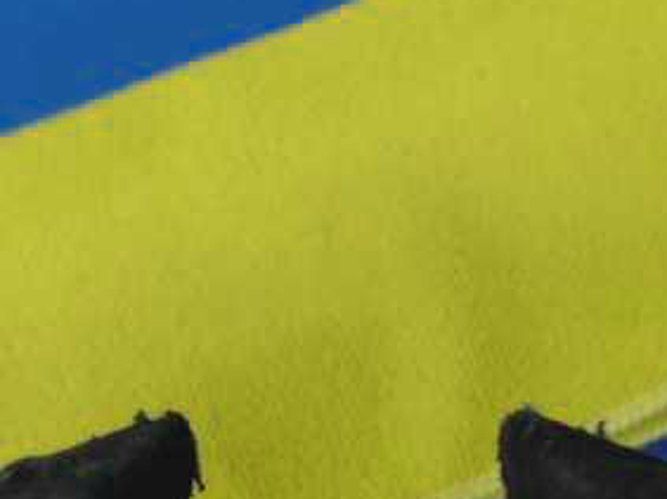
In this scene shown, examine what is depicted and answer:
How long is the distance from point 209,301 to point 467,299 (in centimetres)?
6.0

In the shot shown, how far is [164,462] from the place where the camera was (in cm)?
13.7

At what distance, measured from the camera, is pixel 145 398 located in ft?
1.136

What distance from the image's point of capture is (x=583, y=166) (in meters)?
0.368

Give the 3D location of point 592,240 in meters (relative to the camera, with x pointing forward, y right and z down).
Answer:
(0.356, 0.060, -0.002)

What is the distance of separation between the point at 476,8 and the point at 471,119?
0.035 metres

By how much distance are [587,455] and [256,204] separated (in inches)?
9.64

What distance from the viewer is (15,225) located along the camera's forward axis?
1.245 feet

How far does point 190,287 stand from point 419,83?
7.9cm

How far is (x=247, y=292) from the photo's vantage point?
35.8 centimetres

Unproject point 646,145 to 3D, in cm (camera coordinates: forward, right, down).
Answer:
(36.8, 7.5, -2.5)

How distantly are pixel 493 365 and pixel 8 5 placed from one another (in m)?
0.196

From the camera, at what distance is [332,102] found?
38.8 cm

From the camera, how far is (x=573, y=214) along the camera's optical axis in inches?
14.20

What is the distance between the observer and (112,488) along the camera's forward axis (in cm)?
12.1

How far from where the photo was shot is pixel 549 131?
0.375 metres

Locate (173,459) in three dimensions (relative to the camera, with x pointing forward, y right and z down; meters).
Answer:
(0.141, -0.015, 0.019)
